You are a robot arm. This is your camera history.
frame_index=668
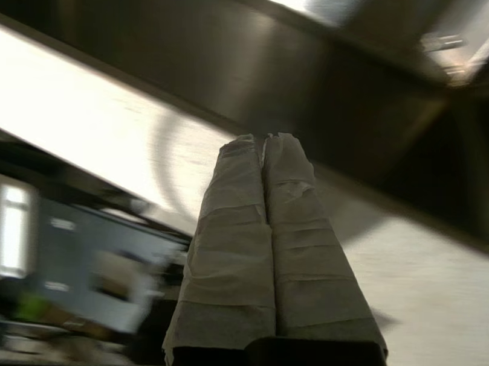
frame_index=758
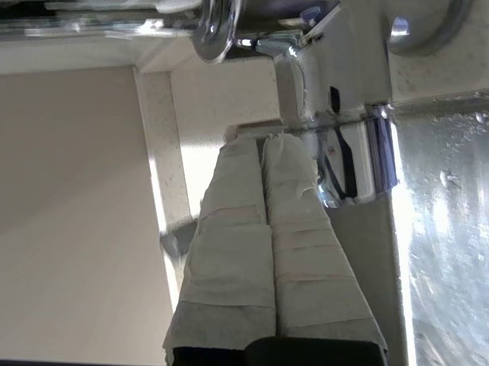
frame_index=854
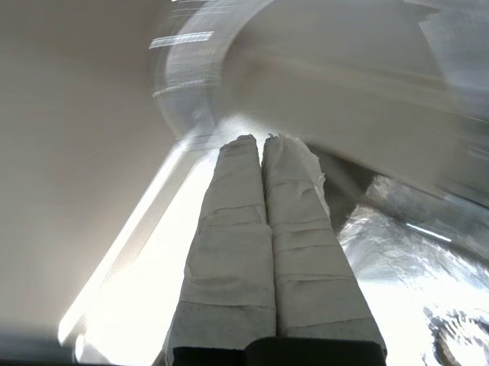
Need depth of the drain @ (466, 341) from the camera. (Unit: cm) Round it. 53
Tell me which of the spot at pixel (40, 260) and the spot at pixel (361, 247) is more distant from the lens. spot at pixel (361, 247)
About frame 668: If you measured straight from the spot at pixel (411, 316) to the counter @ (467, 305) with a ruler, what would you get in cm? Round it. 4
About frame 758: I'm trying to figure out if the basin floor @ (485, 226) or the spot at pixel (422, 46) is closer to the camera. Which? spot at pixel (422, 46)
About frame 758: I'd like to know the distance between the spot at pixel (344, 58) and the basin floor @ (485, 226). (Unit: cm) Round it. 33
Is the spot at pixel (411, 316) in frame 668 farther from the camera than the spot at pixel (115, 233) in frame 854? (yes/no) No.
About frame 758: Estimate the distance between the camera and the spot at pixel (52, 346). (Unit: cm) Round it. 50
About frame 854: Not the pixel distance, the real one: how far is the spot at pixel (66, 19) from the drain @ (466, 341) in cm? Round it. 66
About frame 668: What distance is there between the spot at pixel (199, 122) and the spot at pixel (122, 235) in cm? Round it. 21
